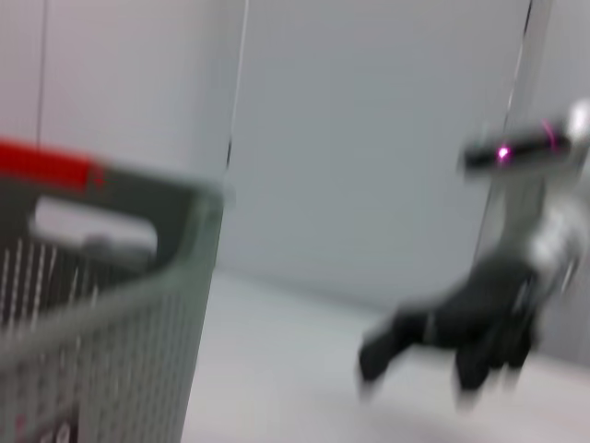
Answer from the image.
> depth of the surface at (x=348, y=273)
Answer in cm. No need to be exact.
roughly 86 centimetres
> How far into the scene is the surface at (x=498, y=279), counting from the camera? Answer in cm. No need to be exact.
roughly 44 centimetres
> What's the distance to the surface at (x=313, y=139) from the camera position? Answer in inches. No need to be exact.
roughly 34 inches
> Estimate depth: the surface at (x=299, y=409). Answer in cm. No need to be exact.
roughly 57 centimetres
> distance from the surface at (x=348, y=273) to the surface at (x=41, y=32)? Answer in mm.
roughly 536 millimetres
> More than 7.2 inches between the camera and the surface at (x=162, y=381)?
yes
